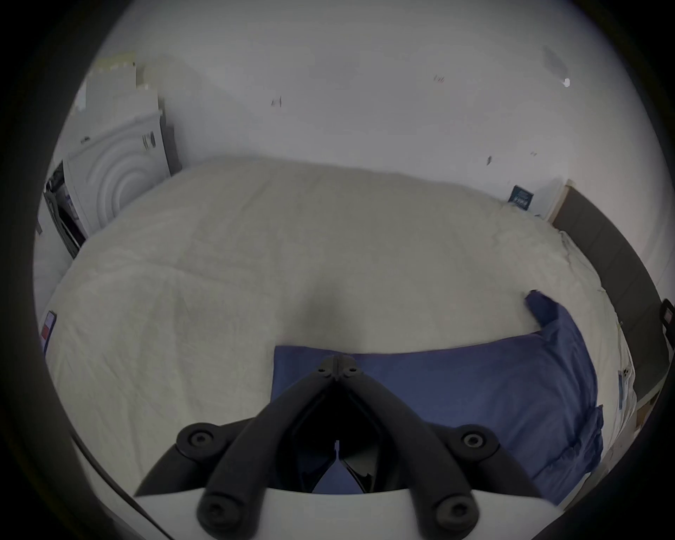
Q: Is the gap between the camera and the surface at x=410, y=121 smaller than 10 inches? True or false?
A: False
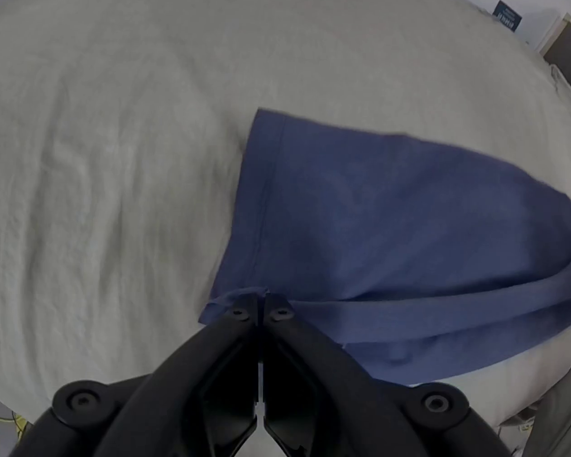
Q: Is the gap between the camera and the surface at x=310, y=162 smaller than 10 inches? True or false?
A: True
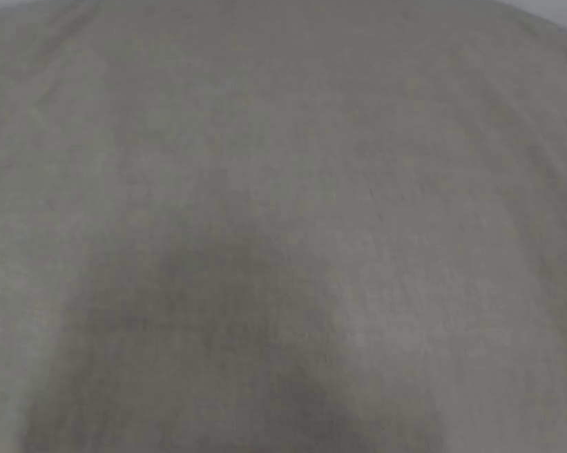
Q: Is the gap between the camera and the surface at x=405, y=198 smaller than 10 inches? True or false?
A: True
